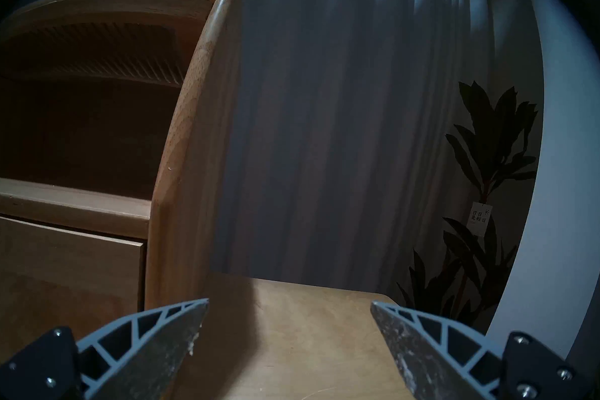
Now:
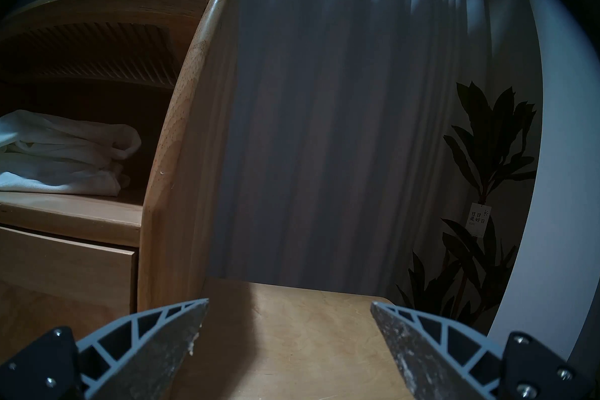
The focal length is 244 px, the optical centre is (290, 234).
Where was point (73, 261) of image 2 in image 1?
[83, 252]
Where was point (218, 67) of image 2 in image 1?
[223, 67]
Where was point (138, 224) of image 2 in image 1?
[147, 217]
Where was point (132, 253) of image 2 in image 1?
[141, 245]
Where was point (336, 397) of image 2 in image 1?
[335, 389]
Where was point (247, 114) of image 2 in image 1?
[249, 112]
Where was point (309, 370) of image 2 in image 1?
[309, 363]
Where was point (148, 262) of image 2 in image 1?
[156, 254]
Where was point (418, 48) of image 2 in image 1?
[421, 47]
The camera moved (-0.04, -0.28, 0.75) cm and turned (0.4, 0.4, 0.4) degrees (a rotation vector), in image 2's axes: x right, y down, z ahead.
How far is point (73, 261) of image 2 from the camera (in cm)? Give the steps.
Match in image 1: (83, 252)
Lens distortion: too large to triangulate
Depth ~ 12.7 cm
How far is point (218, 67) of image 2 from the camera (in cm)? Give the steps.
Match in image 1: (223, 67)
Lens distortion: too large to triangulate
Depth ~ 19.3 cm
